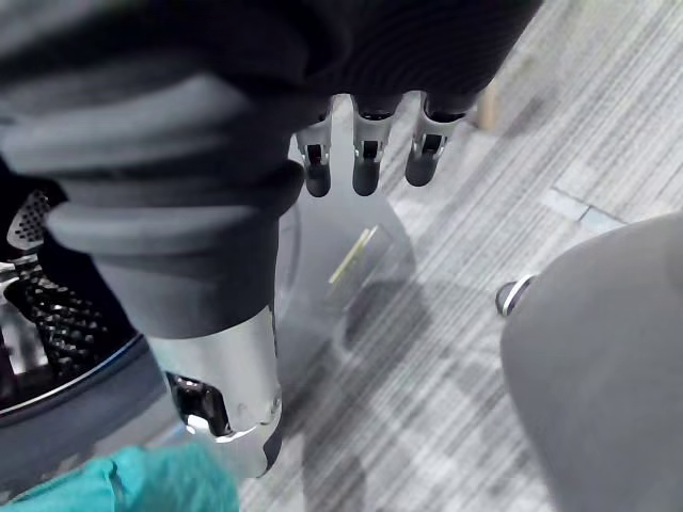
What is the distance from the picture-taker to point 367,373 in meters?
0.55

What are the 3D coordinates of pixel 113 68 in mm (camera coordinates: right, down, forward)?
(-26, -23, 37)

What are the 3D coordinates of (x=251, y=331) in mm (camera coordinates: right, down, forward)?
(-17, 13, 66)

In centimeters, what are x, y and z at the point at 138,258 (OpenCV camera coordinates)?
(-3.1, -0.1, 5.1)

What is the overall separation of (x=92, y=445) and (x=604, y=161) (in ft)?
2.48

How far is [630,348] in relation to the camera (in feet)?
0.73

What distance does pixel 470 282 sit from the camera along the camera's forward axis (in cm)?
52.3

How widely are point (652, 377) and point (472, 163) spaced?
0.44 m

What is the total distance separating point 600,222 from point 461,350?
27.6 cm

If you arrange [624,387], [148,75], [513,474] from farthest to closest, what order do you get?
[513,474], [624,387], [148,75]

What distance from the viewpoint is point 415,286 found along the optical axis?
55.6 cm

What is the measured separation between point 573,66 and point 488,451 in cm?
63.5

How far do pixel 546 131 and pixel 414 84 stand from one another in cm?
60.8

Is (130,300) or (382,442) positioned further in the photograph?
(382,442)

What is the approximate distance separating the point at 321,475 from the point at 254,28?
63.2cm

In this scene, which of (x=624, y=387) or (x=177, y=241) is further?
(x=624, y=387)

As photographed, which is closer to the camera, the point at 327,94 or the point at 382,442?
the point at 327,94

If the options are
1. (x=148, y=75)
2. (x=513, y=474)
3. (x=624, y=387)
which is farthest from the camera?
(x=513, y=474)

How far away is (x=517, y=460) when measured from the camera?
1.464 ft

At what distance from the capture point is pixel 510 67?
1.902 feet

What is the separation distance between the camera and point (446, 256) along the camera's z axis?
54.8cm

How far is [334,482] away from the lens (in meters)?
0.53

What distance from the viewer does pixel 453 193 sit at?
1.863 ft
